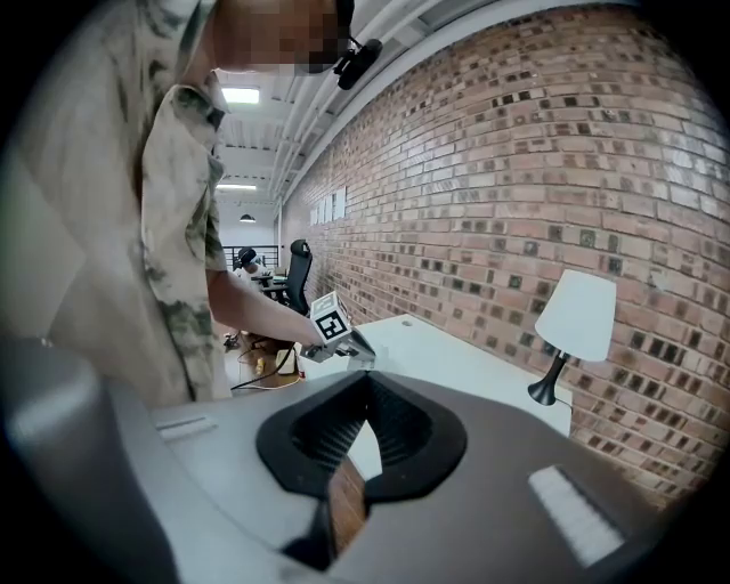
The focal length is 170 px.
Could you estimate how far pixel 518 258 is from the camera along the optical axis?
1.532ft

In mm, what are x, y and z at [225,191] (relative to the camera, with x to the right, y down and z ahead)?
(-3589, -2394, 3216)

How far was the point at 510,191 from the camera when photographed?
0.452 m

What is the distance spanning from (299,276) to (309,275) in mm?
976

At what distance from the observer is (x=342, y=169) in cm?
145.6

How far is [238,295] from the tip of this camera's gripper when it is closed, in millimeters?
293

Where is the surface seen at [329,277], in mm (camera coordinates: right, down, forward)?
(-444, -100, 1885)

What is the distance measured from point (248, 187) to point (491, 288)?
4.567 m

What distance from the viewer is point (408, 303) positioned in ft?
3.016

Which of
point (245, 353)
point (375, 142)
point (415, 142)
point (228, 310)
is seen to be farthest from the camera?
point (245, 353)

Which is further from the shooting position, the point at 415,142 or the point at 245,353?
the point at 245,353

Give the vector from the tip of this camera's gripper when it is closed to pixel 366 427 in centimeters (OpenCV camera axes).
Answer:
(0.2, 24.0, 19.3)

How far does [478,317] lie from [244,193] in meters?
5.260

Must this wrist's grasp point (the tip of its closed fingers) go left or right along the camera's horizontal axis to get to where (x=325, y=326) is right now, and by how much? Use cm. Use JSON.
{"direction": "left", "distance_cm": 7.9}

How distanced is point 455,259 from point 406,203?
42.0 cm

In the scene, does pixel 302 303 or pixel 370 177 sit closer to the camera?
pixel 370 177

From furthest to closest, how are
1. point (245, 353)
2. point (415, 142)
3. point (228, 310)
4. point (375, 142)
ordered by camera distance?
1. point (245, 353)
2. point (375, 142)
3. point (415, 142)
4. point (228, 310)

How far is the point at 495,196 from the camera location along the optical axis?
500 millimetres

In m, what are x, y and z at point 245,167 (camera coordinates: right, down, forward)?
(-2.491, -2.425, 2.614)

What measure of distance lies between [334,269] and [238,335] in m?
1.410

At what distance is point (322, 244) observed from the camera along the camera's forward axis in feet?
6.615

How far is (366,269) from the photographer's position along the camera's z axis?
1.235m

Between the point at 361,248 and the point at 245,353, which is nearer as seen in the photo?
the point at 361,248

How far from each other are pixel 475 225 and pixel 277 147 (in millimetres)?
3906

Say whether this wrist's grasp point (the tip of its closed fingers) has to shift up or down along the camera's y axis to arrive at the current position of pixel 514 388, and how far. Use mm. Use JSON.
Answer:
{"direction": "down", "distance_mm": 253}

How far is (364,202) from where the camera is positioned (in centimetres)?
119.8

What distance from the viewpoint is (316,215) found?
2141mm
